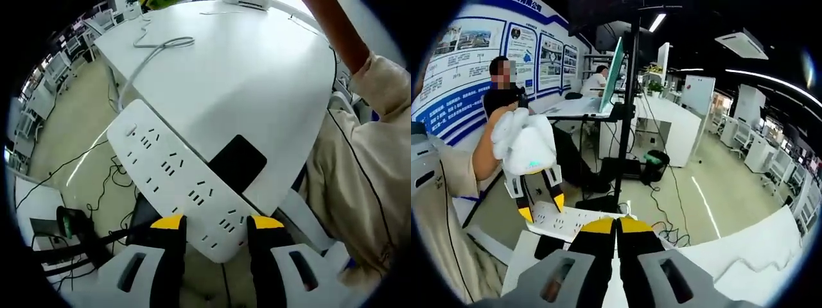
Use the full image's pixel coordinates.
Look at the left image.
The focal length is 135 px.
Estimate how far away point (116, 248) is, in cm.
67.4
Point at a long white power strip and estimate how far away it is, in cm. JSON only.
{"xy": [173, 176], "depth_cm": 13.4}
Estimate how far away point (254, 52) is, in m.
0.236
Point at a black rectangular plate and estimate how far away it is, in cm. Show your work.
Pixel: (239, 162)
Opposite edges: (222, 148), (254, 178)
Apparent size = √((254 - 222)² + (178 - 148)²) = 44 px
True size ≈ 5.1 cm
Depth = focal length · true size / apparent size = 135 · 5.1 / 44 = 15.6 cm
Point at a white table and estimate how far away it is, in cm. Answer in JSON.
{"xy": [256, 77], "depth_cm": 20.4}
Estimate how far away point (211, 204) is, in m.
0.128
